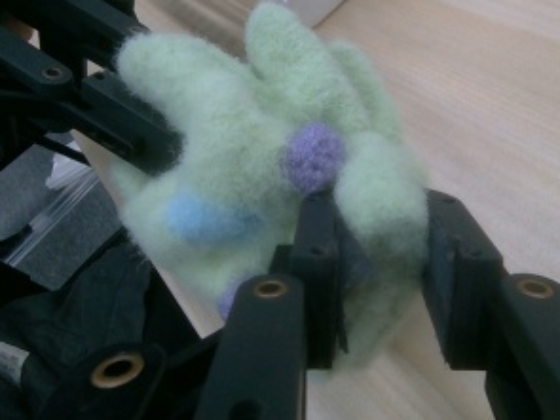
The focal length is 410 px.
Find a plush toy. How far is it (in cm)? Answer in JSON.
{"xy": [285, 118], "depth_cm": 9.2}
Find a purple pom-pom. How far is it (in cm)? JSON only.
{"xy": [316, 149], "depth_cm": 8.6}
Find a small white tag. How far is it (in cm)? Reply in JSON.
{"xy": [12, 356], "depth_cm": 28.8}
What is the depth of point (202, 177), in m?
0.09
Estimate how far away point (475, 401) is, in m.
0.12
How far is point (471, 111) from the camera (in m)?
0.17
